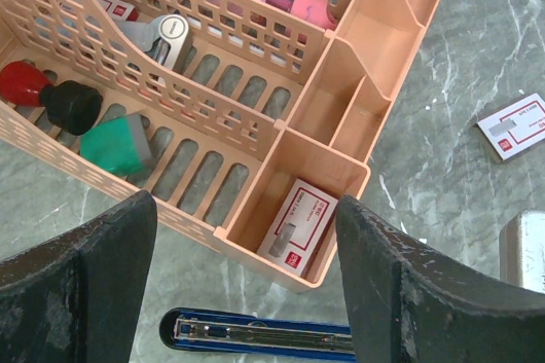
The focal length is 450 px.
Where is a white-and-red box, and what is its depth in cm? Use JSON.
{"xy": [525, 121], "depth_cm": 38.6}
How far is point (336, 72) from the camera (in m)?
0.350
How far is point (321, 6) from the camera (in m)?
0.375
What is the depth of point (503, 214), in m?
0.367
